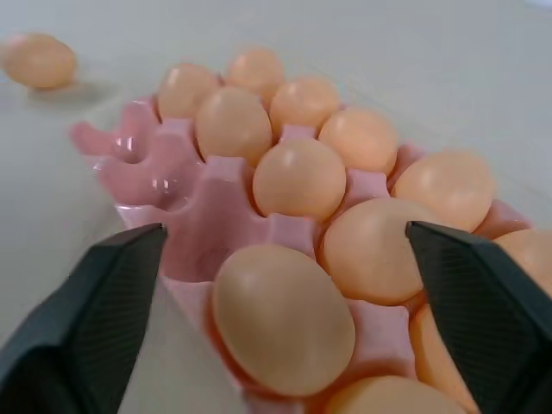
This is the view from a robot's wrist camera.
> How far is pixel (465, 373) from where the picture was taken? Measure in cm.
Roughly 7.4 centimeters from the viewpoint.
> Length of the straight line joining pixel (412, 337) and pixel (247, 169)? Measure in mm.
I'd say 98 millimeters.
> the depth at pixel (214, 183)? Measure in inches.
I'd estimate 6.0 inches.
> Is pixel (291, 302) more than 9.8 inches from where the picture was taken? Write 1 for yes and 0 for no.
0
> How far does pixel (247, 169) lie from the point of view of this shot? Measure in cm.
I'd say 16.3 centimeters.
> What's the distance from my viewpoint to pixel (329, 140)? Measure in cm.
Approximately 17.3 centimeters.
